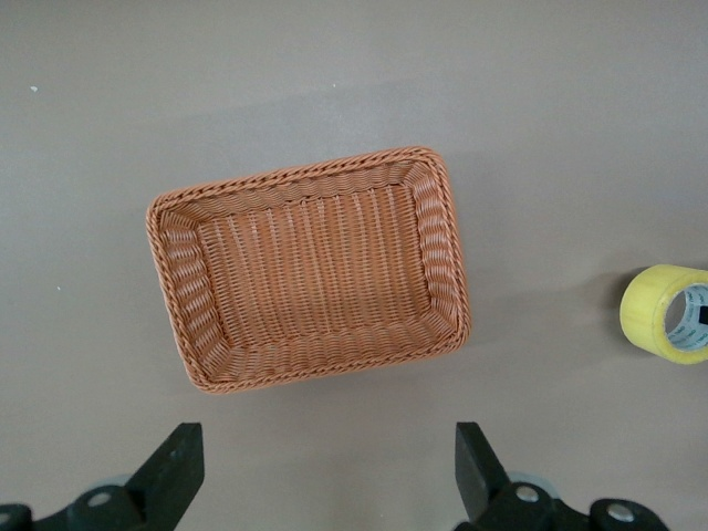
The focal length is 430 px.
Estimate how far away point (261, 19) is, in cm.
50.1
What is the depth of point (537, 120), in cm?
52.4
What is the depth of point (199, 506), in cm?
59.3
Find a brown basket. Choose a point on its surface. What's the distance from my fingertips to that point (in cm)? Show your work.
Where the fingertips would meet: at (330, 432), depth ≈ 16.4 cm
Brown basket: at (315, 270), depth ≈ 54.1 cm
Ahead = object depth - fingertip depth = 54.1 - 16.4 = 37.7 cm
Right of the fingertips ≈ -4.2 cm
Down from the fingertips ≈ -6.2 cm
Total distance = sqrt(ahead^2 + right^2 + down^2) = sqrt(37.7^2 + (-4.2)^2 + (-6.2)^2) = 38.4 cm
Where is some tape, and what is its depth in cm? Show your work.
Location: (657, 287)
Edges: (663, 264), (663, 356)
Size in pixels = 356 - 264 = 92 px
True size ≈ 11.2 cm
Distance = focal length * true size / size in pixels = 430 * 11.2 / 92 = 52.3 cm
